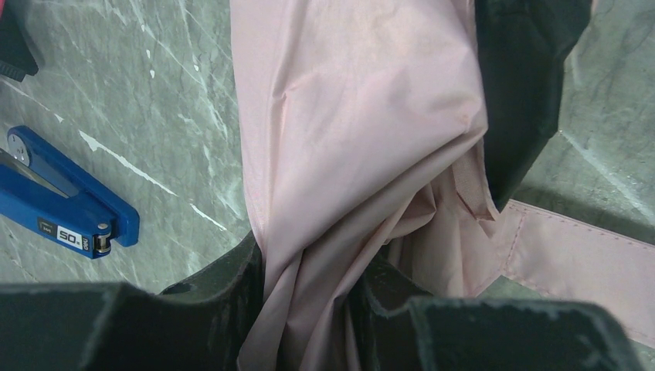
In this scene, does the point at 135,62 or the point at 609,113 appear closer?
the point at 609,113

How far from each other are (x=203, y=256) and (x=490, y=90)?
200 millimetres

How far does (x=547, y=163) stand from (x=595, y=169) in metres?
0.014

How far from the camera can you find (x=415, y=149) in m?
0.068

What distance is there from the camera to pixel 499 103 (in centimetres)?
7.6

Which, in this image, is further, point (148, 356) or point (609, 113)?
point (609, 113)

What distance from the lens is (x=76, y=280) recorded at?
323 mm

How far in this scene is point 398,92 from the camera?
69 mm

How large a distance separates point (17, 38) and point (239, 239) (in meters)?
0.209

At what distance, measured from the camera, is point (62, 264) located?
0.326 m

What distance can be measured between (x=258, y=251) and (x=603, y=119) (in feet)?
0.389

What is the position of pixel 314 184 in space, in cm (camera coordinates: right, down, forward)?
(-0.3, -0.1, 7.7)

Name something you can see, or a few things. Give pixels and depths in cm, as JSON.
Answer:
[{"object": "folds", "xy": [347, 139], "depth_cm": 7.3}]

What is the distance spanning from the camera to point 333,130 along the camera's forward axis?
0.246 feet

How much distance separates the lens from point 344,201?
0.074m

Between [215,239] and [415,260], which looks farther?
[215,239]

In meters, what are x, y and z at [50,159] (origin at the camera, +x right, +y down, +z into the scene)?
(-0.218, -0.022, 0.260)

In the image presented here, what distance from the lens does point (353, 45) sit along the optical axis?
7.4cm
